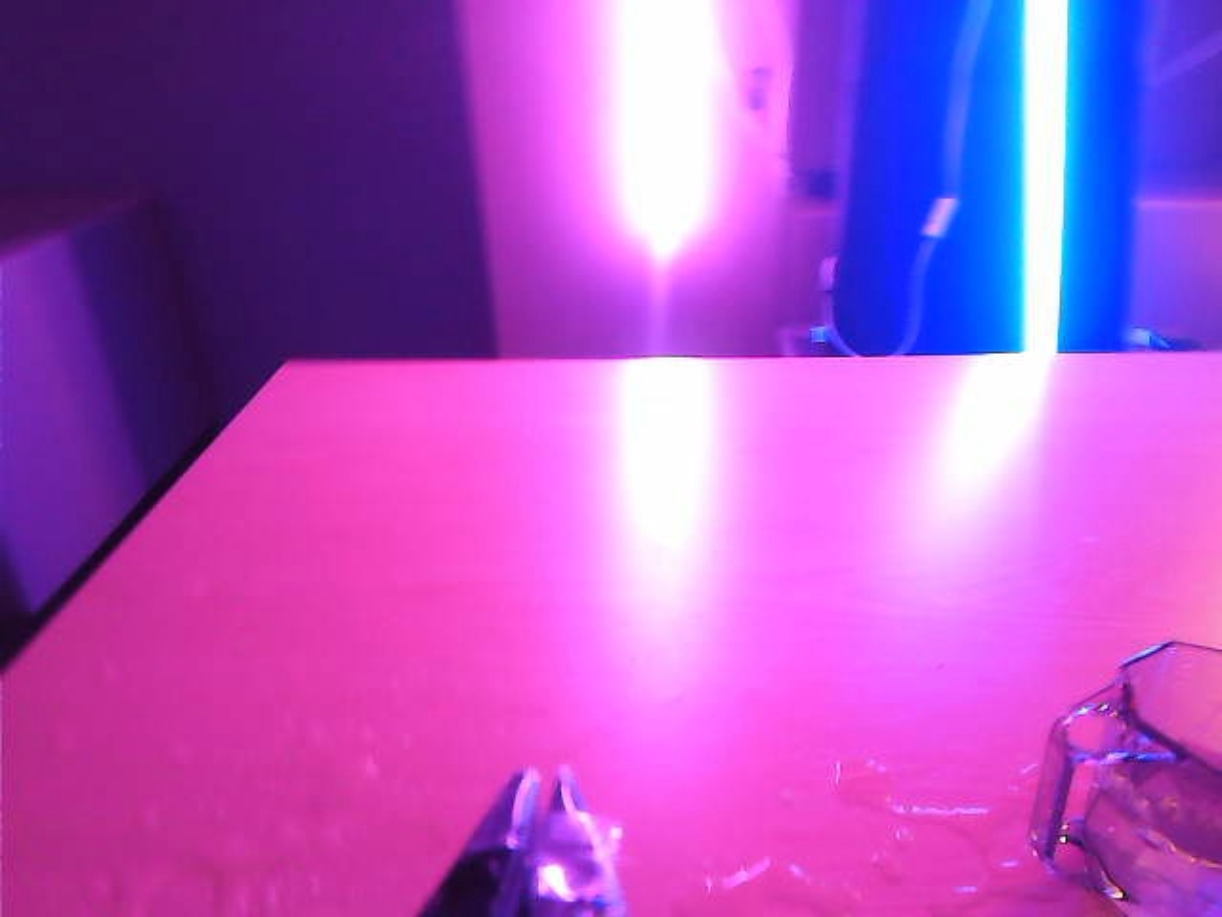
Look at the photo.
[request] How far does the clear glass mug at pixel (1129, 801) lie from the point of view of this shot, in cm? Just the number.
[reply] 34.2
